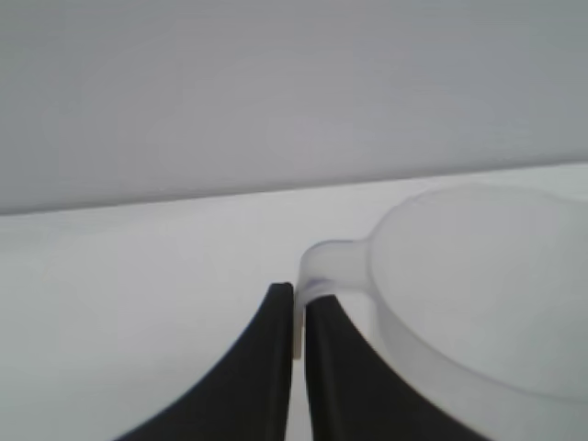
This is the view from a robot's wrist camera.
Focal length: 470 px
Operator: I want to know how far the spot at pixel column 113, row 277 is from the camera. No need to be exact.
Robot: 0.32 meters
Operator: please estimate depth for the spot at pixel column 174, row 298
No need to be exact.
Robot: 0.30 meters
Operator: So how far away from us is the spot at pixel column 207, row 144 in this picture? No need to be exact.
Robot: 0.40 meters
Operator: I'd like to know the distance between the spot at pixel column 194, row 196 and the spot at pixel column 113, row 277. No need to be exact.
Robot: 0.13 meters
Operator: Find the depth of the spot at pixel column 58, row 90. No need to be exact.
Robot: 0.36 meters
